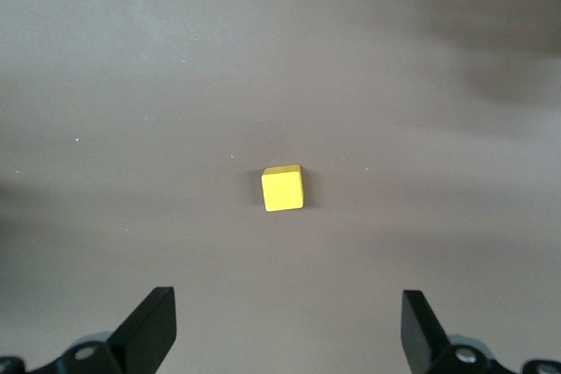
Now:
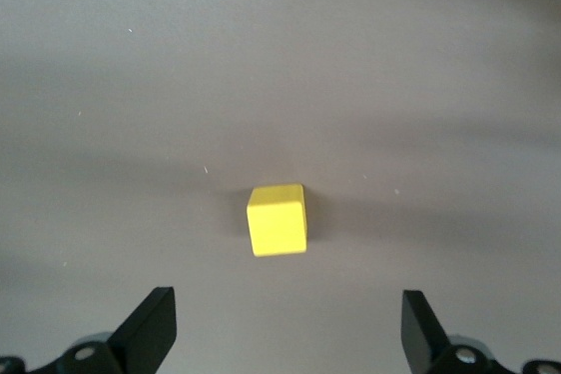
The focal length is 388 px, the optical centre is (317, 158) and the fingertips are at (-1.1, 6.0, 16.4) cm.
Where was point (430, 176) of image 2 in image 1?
[391, 157]
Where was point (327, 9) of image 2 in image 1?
[314, 44]
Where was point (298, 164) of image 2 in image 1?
[297, 150]
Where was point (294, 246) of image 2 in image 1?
[295, 203]
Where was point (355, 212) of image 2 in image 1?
[339, 185]
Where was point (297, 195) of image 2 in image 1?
[296, 169]
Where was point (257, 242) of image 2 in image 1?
[268, 201]
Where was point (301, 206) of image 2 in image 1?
[299, 175]
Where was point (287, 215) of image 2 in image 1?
[290, 181]
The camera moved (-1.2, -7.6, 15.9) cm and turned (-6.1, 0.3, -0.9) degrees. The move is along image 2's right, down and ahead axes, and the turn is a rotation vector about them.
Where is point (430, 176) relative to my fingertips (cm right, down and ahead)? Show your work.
In image 1: (391, 157)
Lens distortion: small
Corrected for the turn = (391, 157) rotated by (6.1, -0.3, 0.9) degrees = (390, 117)
Disparity in y = 117 - 176 = -59 px
Pixels from centre = 117 - 158 = -41 px
Depth = (focal length · move down - pixels from centre · move ahead) / disparity = (388 · (-7.6) - (-41) · 15.9) / (-59) = (-2948.8 - (-651.9)) / (-59) = -2296.9 / (-59) = 38.9 cm
Right of the camera = (x - centre x) · depth / focal length = (430 - 317) · 38.9 / 388 = 11.3 cm
Down from the camera = (y - centre y) · depth / focal length = (176 - 158) · 38.9 / 388 = 1.8 cm
From the fingertips = (right, down, depth) - fingertips = (11.3, 1.8, 38.9) - (-1.1, 6.0, 16.4) = (12.4, -4.2, 22.5) cm
Between the fingers? no
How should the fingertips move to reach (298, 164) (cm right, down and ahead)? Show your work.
In image 1: (297, 150)
Lens distortion: small
Corrected for the turn = (297, 150) rotated by (6.1, -0.3, 0.9) degrees = (295, 108)
Disparity in y = 108 - 164 = -56 px
Pixels from centre = 108 - 158 = -50 px
Depth = (focal length · move down - pixels from centre · move ahead) / disparity = (388 · (-7.6) - (-50) · 15.9) / (-56) = (-2948.8 - (-795)) / (-56) = -2153.8 / (-56) = 38.5 cm
Right of the camera = (x - centre x) · depth / focal length = (298 - 317) · 38.5 / 388 = -1.9 cm
Down from the camera = (y - centre y) · depth / focal length = (164 - 158) · 38.5 / 388 = 0.6 cm
From the fingertips = (right, down, depth) - fingertips = (-1.9, 0.6, 38.5) - (-1.1, 6.0, 16.4) = (-0.8, -5.4, 22.1) cm
Between the fingers? no
